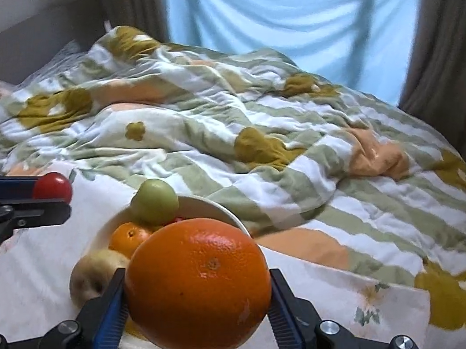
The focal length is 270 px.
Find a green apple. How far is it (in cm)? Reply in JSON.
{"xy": [155, 202], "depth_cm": 29.8}
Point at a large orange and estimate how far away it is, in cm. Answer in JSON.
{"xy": [196, 281], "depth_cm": 8.8}
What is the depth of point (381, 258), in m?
0.434
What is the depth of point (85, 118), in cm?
92.4
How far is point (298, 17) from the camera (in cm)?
101.5
